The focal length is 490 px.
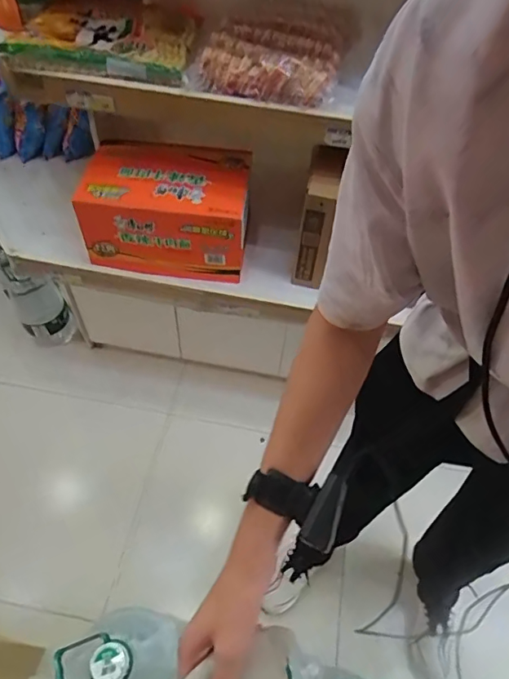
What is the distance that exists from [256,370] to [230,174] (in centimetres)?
64.3

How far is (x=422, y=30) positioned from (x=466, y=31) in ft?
0.072

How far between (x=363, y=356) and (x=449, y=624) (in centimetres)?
100.8

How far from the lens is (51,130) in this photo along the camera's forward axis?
4.695 ft

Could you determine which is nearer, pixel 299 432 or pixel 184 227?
pixel 299 432

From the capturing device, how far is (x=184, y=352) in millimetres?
1566

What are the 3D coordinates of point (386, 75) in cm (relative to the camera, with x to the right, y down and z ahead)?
(7.5, -15.0, 27.7)

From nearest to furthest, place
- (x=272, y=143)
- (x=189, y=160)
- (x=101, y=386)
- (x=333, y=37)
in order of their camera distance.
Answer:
1. (x=333, y=37)
2. (x=189, y=160)
3. (x=272, y=143)
4. (x=101, y=386)

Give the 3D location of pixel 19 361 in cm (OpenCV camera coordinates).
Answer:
(-78.6, 7.2, 162.5)

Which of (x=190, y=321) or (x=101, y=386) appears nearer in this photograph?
(x=190, y=321)

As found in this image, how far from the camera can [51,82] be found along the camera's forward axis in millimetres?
1031

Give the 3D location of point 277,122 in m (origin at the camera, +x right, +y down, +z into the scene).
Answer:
(0.061, -0.570, 1.276)

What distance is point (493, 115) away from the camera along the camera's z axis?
0.807ft

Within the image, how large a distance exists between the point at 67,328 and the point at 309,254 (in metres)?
0.946

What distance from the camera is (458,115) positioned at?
251 millimetres

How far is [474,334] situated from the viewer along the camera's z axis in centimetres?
37.5

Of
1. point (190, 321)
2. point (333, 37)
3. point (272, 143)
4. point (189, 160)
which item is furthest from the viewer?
point (190, 321)

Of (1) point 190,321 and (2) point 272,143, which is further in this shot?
(1) point 190,321

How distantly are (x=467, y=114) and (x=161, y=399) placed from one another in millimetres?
1415

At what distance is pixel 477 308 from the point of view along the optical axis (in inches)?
13.57

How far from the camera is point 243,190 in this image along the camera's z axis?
1140mm

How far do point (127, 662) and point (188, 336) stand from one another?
34.34 inches

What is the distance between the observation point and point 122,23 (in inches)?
42.26
